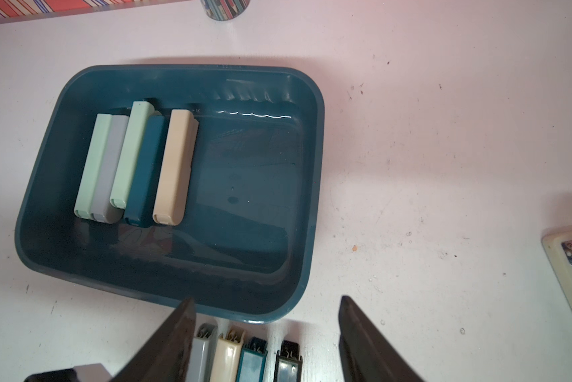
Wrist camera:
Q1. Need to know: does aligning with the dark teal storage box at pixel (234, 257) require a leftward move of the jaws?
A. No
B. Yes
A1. B.

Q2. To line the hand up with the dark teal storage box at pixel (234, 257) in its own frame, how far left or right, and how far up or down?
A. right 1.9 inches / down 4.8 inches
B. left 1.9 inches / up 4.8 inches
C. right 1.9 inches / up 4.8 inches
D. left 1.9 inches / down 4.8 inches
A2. D.

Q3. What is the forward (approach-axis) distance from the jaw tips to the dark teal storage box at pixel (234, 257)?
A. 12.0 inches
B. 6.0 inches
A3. B.

